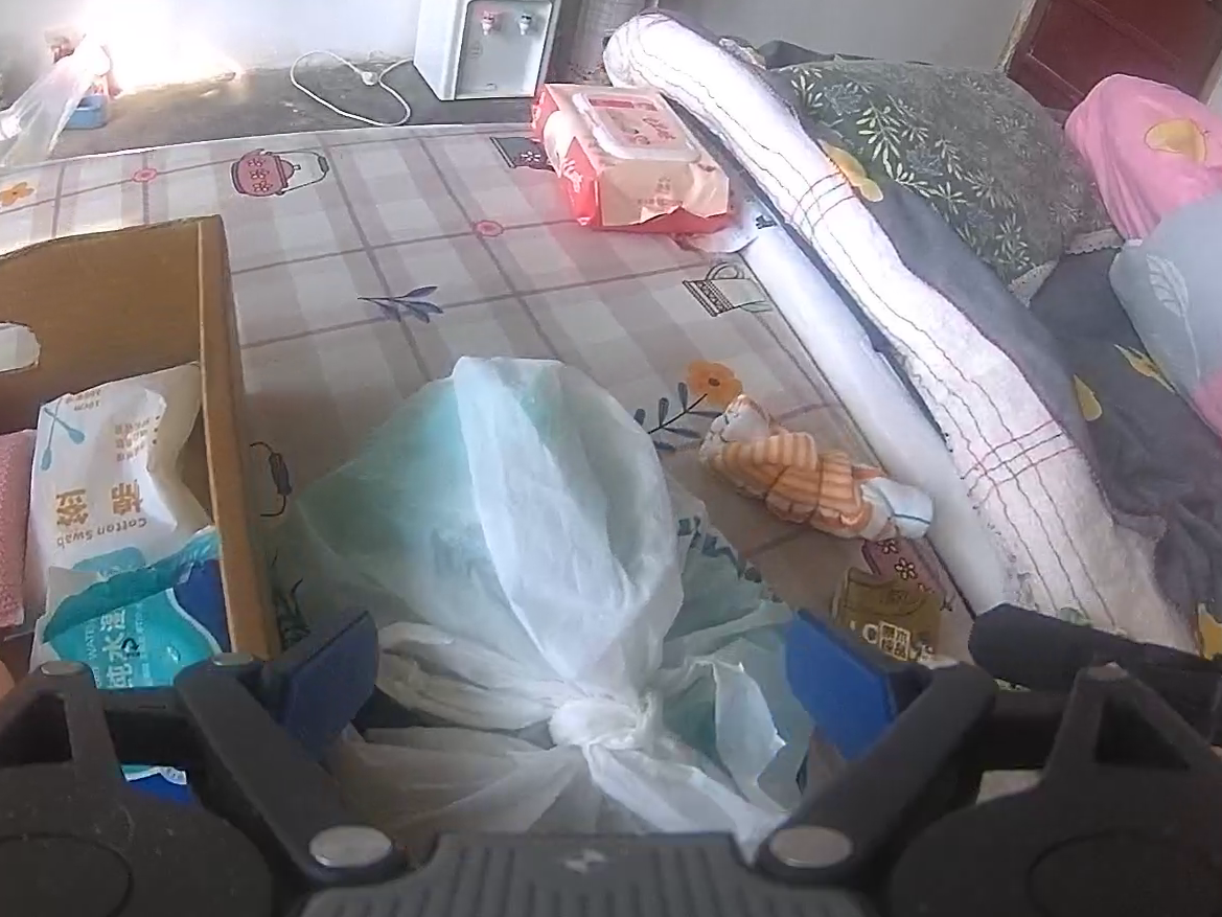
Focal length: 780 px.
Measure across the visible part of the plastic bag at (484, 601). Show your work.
True span ~ 17.3 cm
Endpoints: (302, 600), (780, 603)
Apparent span = sqrt((780 - 302)**2 + (603 - 600)**2) = 478 px
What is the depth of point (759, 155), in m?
0.558
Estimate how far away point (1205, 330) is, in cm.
49.8
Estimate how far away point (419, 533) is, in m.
0.260
